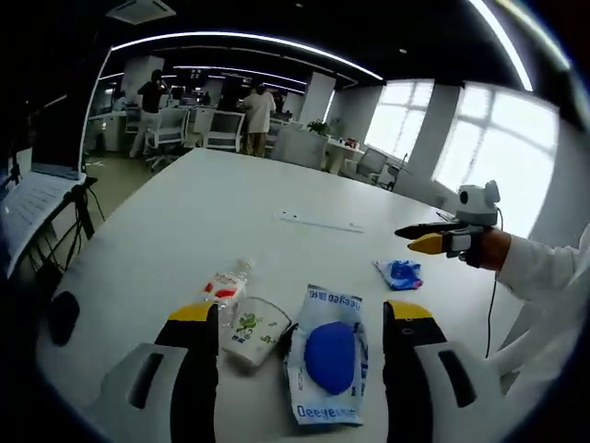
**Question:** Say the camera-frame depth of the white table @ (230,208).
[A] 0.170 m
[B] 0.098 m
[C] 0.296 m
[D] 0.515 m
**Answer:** D

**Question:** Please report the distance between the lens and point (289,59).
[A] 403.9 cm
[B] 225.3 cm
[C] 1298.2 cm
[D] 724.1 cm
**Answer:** A

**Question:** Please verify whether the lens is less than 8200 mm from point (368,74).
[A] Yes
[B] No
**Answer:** A

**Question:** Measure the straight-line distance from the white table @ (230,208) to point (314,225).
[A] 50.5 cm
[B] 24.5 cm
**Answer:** B

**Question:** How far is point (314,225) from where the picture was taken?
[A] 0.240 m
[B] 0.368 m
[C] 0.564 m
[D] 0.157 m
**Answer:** C

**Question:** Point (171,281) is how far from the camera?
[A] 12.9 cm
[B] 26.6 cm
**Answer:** B

